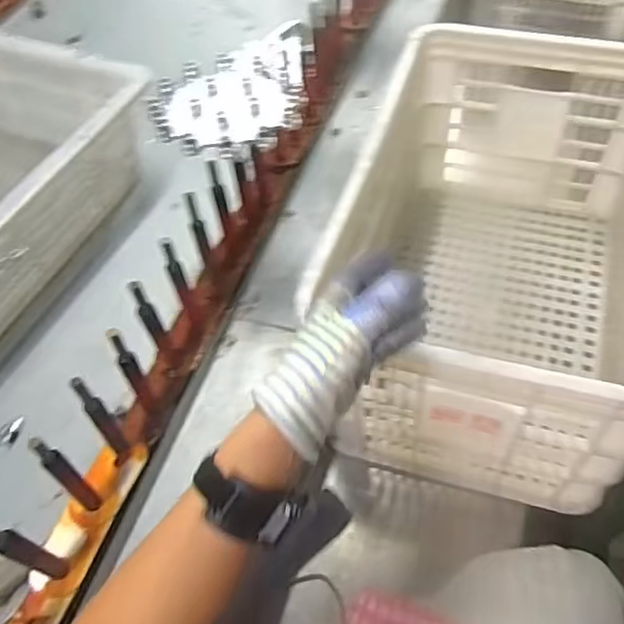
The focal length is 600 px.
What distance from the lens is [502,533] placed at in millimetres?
672

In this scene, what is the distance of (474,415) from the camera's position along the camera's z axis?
1.950 ft

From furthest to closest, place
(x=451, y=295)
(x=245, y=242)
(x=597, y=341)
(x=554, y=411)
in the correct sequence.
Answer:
1. (x=451, y=295)
2. (x=597, y=341)
3. (x=245, y=242)
4. (x=554, y=411)

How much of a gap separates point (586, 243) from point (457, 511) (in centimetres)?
47.4

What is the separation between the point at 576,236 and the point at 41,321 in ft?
2.505

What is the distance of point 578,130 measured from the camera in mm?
845

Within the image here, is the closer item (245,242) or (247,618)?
(247,618)

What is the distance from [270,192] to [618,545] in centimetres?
104.7

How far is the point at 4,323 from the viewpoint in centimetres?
69.4

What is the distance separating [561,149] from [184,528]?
756 millimetres

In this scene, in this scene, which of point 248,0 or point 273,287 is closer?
point 273,287

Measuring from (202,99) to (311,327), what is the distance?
12.86 inches

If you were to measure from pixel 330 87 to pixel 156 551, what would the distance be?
71.3 centimetres

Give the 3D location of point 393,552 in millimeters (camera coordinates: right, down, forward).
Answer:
(95, 277, 684)

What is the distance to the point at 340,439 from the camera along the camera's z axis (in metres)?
0.765

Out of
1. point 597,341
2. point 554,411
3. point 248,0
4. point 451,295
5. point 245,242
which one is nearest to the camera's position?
point 554,411

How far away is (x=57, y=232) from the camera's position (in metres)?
0.743

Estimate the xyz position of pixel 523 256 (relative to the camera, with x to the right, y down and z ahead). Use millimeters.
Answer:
(325, -85, 908)

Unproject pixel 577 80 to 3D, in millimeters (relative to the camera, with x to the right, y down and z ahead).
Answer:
(367, -320, 815)

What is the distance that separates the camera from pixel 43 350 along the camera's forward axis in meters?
0.674

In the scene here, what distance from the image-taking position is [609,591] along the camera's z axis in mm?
594

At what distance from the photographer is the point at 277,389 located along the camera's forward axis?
0.385m

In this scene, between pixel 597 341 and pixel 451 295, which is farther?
pixel 451 295
